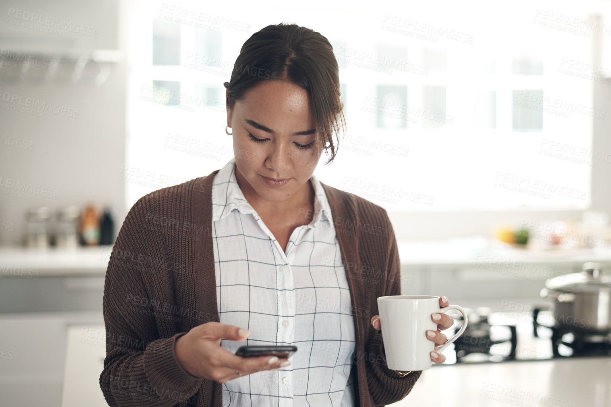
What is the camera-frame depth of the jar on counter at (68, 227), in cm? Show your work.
Edge pixels: (68, 206), (65, 248)
Real span across the line of sight ~ 21.6 cm
Span in the image = sqrt((68 - 65)**2 + (248 - 206)**2) = 42 px
Focal length ~ 590 px
Depth = focal length * real span / span in the image = 590 * 21.6 / 42 = 303.4 cm
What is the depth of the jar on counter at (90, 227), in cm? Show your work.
Edge pixels: (90, 204), (90, 245)
Real span across the line of sight ~ 21.6 cm
Span in the image = 245 - 204 = 41 px
Depth = focal length * real span / span in the image = 590 * 21.6 / 41 = 310.8 cm
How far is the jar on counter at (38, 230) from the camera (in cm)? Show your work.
Edge pixels: (38, 207), (38, 248)
Real span across the line of sight ~ 21.2 cm
Span in the image = 248 - 207 = 41 px
Depth = focal length * real span / span in the image = 590 * 21.2 / 41 = 305.1 cm
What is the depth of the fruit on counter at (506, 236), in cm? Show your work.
Edge pixels: (494, 235), (515, 235)
Real span across the line of sight ~ 11.7 cm
Span in the image = 515 - 494 = 21 px
Depth = focal length * real span / span in the image = 590 * 11.7 / 21 = 328.7 cm
